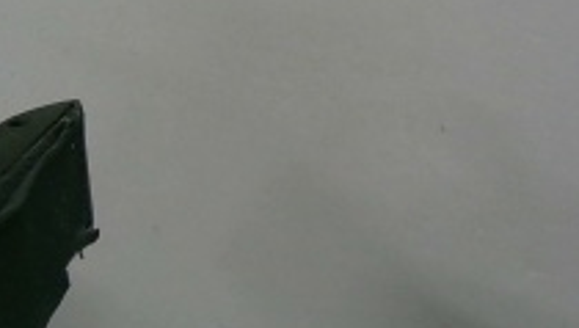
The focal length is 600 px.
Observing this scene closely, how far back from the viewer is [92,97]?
0.158m

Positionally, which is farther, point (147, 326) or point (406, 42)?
point (406, 42)

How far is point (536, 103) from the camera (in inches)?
6.27

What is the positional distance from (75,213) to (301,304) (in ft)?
0.204

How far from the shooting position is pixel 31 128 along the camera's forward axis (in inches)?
3.28

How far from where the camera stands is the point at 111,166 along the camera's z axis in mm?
150

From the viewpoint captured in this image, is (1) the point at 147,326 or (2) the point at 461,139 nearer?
(1) the point at 147,326

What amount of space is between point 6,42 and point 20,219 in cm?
11.2

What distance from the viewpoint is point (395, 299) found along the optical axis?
13.7cm

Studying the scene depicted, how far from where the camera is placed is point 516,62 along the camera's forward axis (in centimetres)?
16.5

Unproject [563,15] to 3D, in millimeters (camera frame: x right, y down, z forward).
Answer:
(81, -44, 172)

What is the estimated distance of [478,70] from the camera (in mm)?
164

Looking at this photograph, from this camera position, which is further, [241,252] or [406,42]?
[406,42]

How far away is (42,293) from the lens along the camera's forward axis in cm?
8.0

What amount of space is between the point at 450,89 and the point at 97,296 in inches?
4.01

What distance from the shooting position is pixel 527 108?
15.8cm

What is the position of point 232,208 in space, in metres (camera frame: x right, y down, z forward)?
(-0.013, 0.010, 0.145)

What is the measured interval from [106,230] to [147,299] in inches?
0.77

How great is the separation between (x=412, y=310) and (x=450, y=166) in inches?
1.46

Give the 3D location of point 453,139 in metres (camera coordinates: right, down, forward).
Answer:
(0.042, -0.007, 0.154)
